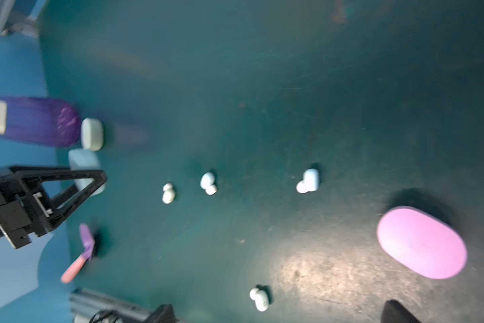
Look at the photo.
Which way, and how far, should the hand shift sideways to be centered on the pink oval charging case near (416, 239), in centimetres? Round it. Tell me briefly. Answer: Just about 10 centimetres right.
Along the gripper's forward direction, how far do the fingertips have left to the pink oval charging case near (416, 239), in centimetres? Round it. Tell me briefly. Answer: Still 7 centimetres.
